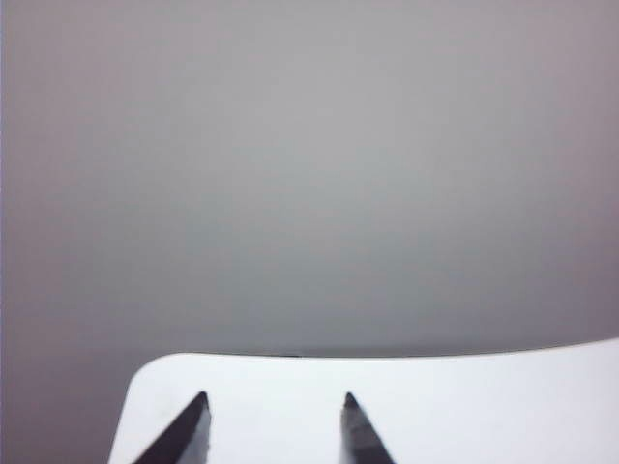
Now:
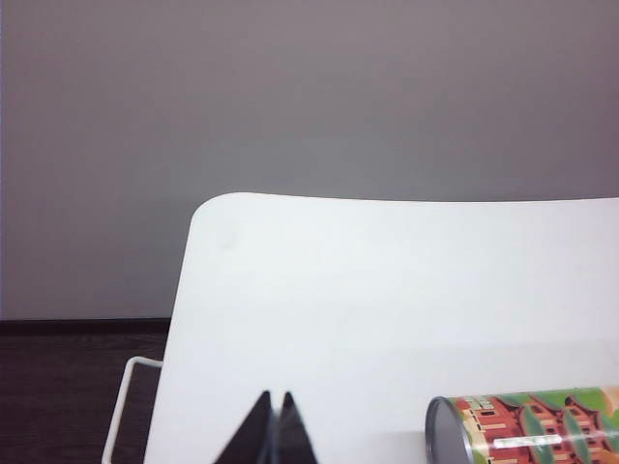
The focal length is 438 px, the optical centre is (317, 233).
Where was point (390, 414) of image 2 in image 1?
out of view
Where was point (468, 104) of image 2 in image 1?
[396, 264]
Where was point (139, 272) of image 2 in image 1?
[66, 435]
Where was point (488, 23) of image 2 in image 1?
[406, 201]
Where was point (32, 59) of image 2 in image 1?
out of view
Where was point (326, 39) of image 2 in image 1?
[270, 211]
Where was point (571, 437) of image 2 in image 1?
out of view
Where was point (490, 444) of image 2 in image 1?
out of view
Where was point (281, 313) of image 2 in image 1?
out of view
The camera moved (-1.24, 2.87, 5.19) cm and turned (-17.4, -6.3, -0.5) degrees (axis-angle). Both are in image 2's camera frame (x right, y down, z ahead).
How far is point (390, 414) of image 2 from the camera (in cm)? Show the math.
In image 1: out of view, so can't triangulate
Depth by eye ≈ 29.0 cm
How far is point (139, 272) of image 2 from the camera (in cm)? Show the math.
In image 1: (66, 435)
Lens distortion: small
Corrected for the turn = (66, 435) rotated by (17.4, 6.3, 0.5) degrees = (143, 282)
Shift in y = 282 − 272 = 10 px
Pixels from centre = 282 − 233 = 49 px
Depth = (focal length × move down − pixels from centre × move ahead) ÷ shift = (438 × 2.87 − 49 × 5.19) ÷ 10 = (1257.06 − 254.31) ÷ 10 = 1002.75 ÷ 10 = 100.3 cm
